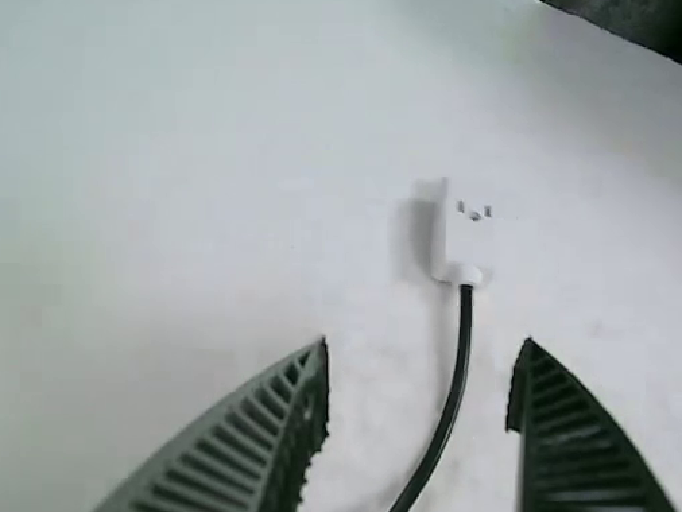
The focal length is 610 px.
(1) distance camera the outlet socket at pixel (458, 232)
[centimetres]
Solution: about 24.2 cm
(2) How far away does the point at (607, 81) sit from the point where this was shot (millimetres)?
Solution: about 315 mm
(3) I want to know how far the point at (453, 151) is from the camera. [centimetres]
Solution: about 27.5 cm
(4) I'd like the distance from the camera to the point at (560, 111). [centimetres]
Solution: about 29.8 cm
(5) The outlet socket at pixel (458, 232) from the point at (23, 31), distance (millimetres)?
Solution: about 212 mm
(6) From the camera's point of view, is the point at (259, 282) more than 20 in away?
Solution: no
